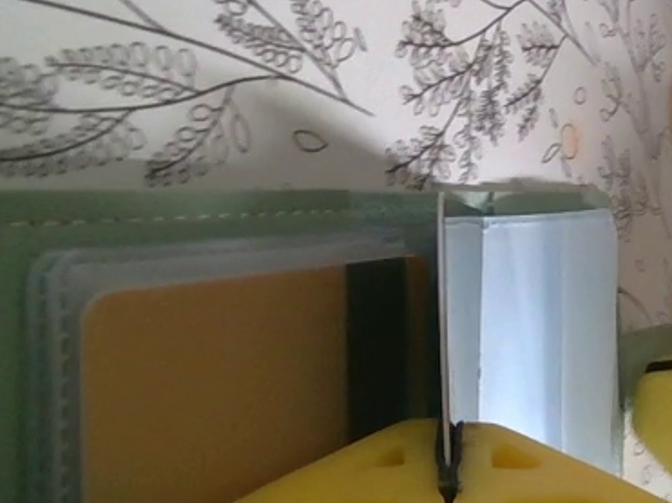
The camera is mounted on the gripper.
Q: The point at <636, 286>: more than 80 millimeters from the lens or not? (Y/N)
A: Y
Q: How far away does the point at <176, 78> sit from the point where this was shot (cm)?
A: 8.8
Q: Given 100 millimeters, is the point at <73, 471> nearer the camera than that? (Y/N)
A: Y
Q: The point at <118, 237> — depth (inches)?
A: 3.2
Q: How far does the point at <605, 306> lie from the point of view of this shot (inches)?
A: 6.1
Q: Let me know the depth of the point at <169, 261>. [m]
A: 0.085
